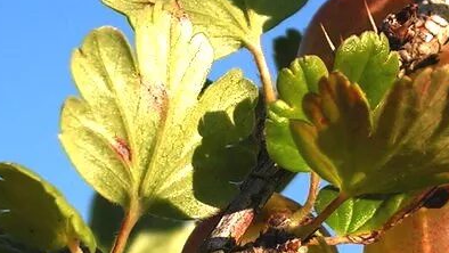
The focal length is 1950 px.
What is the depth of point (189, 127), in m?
0.231
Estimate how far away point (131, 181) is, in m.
0.230
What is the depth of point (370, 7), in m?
0.257
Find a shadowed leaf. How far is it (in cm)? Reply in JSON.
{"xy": [391, 136], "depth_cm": 21.1}
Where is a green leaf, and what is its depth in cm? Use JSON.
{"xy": [158, 119], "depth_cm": 22.9}
